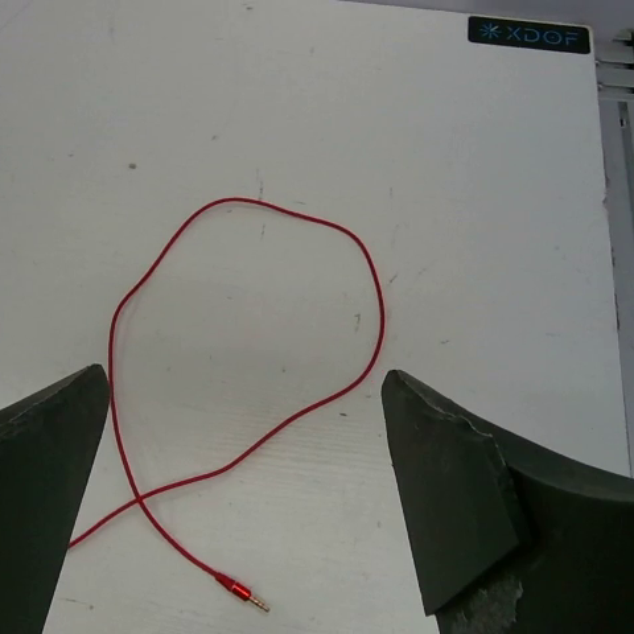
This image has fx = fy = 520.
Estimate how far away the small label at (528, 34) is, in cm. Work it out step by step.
Physical size ≈ 10.9 cm
Endpoints: (469, 29), (589, 41)
Size in pixels = √((589 − 469)² + (41 − 29)²) = 121 px
Distance = focal length × physical size ÷ size in pixels = 520 × 10.9 ÷ 121 = 46.8 cm
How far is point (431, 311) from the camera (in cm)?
38.2
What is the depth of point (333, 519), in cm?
33.4
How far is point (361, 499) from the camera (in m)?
0.338
